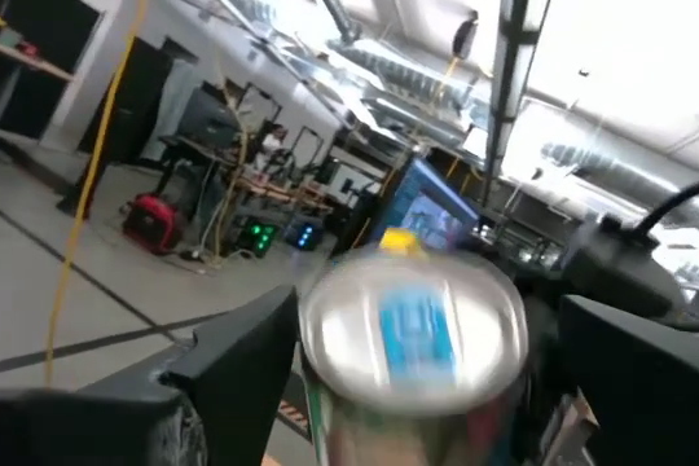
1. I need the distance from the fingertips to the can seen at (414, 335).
1 centimeter
